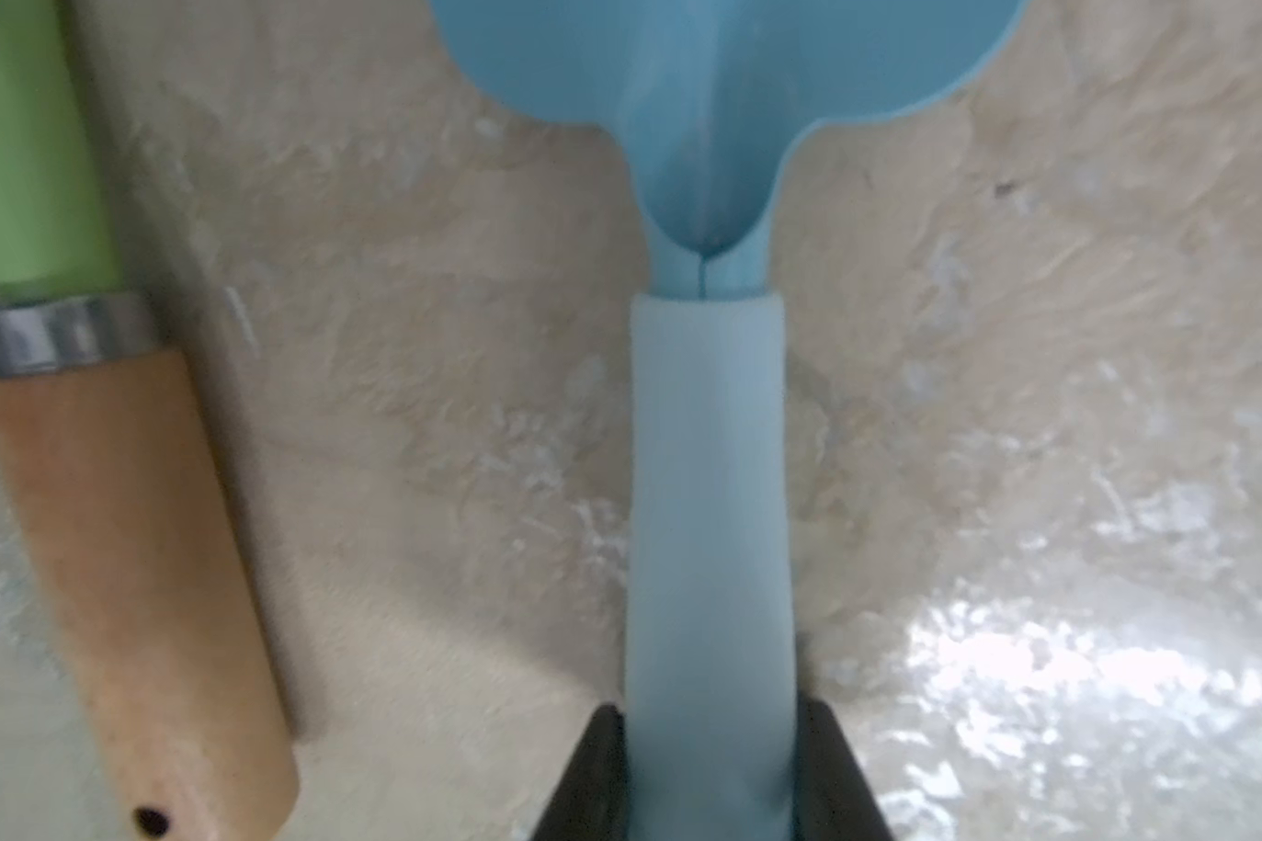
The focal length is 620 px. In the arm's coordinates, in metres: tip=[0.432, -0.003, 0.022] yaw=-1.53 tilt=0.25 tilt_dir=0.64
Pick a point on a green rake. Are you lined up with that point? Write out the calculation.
Green rake: at (116, 539)
Where the gripper would land: (716, 736)
Gap right in the image ~ -0.082 m
Gap up in the image ~ 0.033 m
Image right, in the arm's axes = (cos(yaw), sin(yaw)) = (cos(-1.53), sin(-1.53)) = (0.041, -0.999)
Image up, in the arm's axes = (-sin(yaw), cos(yaw)) = (0.999, 0.041)
Move = gap right * image right + gap up * image up = -0.082 * (0.041, -0.999) + 0.033 * (0.999, 0.041) = (0.030, 0.083) m
Goal = tip + move = (0.432, -0.003) + (0.030, 0.083) = (0.462, 0.080) m
Distance to move = sqrt(0.030**2 + 0.083**2) = 0.088 m
Lined up (within 0.02 m)? 0.088 >= 0.02, so no
